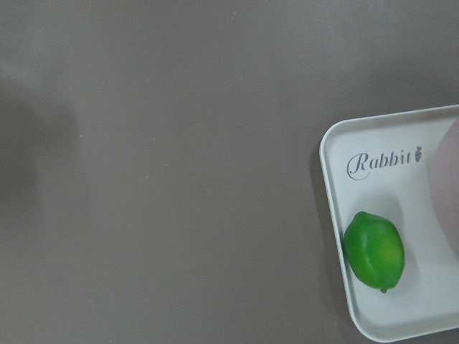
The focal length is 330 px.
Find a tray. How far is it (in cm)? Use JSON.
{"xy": [391, 189], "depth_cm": 35.3}
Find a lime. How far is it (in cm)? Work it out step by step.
Position in the image: (374, 245)
Opposite edges: (361, 281), (387, 220)
Size in pixels = sqrt((387 - 361)^2 + (281 - 220)^2) = 66 px
True size: about 6.1 cm
Depth = focal length * true size / size in pixels = 330 * 6.1 / 66 = 30.5 cm
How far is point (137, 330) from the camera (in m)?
0.319
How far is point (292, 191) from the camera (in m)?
0.348
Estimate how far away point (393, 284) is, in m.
0.299
